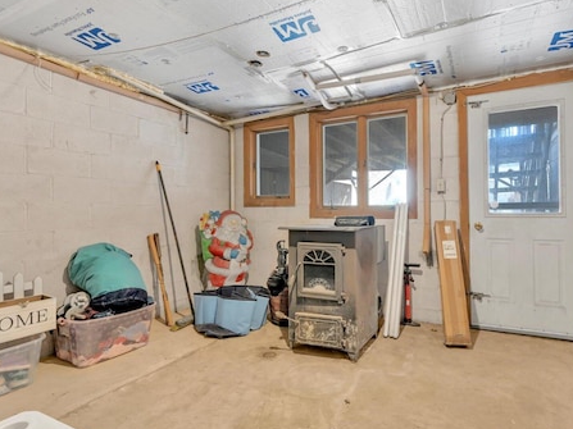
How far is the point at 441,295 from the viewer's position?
9.06ft

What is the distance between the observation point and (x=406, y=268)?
3.12m

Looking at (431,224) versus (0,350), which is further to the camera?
(431,224)

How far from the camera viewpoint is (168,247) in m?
3.61

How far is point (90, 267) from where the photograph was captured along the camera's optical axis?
269 centimetres

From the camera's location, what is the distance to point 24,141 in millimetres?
2553

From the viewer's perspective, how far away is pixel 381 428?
1.66m

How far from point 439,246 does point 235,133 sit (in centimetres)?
277

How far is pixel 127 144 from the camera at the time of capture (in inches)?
126

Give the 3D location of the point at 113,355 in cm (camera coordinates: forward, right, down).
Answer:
(262, -125, 103)

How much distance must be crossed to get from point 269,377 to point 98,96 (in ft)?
8.69

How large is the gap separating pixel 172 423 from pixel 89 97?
2.54m

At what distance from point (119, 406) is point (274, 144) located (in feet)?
9.85

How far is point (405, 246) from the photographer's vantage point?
3.08m

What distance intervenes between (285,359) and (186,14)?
242cm

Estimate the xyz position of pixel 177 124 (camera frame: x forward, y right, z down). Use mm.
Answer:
(3664, -1134, -967)

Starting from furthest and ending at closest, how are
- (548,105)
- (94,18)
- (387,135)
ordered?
(387,135) → (548,105) → (94,18)

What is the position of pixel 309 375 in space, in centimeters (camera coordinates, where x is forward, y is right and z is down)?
(224, 17, 107)

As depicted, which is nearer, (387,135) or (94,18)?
(94,18)

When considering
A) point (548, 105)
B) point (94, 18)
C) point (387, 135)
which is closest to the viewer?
point (94, 18)

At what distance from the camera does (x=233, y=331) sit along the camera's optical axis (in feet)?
9.86

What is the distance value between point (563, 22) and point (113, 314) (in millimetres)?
3673

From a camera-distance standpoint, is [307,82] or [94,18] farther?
[307,82]
